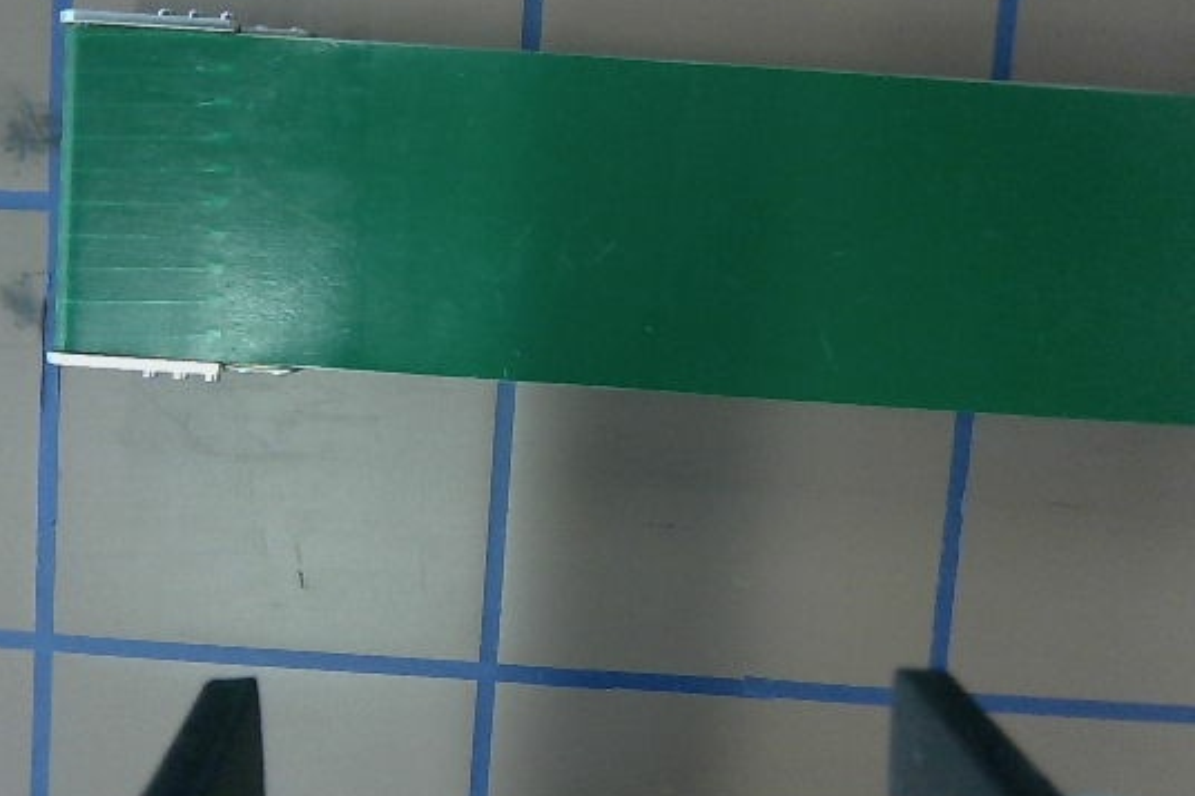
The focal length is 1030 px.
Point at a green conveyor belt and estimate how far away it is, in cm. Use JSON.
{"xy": [817, 235], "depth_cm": 46.5}
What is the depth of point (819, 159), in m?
0.463
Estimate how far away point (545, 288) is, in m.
0.469
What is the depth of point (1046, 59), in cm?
52.5
